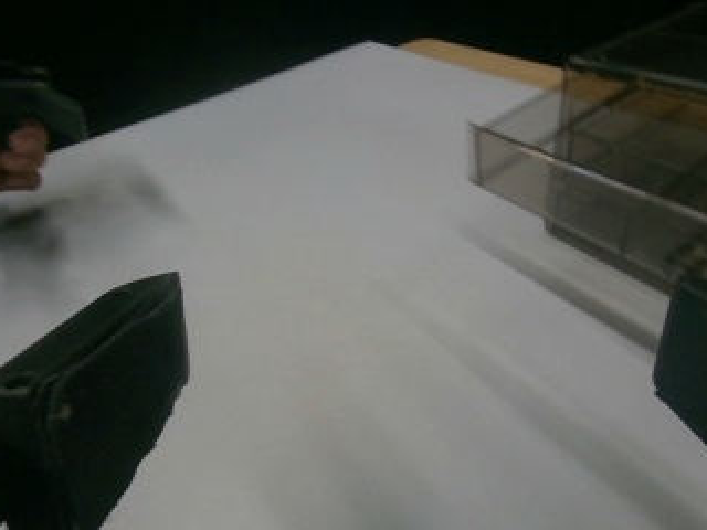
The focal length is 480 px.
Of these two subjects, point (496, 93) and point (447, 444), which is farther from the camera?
point (496, 93)

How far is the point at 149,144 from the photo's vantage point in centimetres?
49.5

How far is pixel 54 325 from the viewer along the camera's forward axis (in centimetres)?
30.2

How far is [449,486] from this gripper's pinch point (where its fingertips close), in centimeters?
11.5

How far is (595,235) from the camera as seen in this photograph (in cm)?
17.8

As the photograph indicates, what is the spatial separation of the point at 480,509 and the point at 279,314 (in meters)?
0.15

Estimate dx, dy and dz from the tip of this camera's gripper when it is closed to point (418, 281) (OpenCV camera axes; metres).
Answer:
(0.026, 0.003, 0.168)

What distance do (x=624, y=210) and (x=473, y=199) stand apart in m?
0.17

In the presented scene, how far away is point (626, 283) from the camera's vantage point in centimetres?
25.4

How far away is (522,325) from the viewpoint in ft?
0.80

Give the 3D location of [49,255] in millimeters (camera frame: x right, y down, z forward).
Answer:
(-226, -7, 365)

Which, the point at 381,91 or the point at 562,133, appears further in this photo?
the point at 381,91

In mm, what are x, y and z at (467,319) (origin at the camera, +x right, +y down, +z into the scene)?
(61, 29, 253)

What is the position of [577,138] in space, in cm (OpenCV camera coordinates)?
(11.5, -6.5, 24.1)

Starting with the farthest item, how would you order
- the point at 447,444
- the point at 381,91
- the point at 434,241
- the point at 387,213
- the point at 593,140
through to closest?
the point at 381,91, the point at 387,213, the point at 434,241, the point at 593,140, the point at 447,444

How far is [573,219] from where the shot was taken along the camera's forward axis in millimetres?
184

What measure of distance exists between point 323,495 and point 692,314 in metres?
0.16

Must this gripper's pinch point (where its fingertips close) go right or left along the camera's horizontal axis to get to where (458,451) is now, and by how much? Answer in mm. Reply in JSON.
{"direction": "right", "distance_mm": 31}

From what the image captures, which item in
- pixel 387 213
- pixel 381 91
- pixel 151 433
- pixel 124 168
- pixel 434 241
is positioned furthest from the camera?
pixel 381 91

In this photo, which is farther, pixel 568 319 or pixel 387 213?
pixel 387 213

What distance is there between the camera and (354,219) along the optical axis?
338 mm

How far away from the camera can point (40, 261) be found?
0.36 metres

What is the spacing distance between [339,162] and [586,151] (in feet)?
0.70

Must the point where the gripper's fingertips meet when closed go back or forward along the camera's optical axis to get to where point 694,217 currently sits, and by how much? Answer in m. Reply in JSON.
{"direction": "forward", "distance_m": 0.029}

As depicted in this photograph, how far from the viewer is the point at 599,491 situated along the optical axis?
0.18 meters

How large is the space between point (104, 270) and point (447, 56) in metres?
0.49

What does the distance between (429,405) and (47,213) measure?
0.37 metres
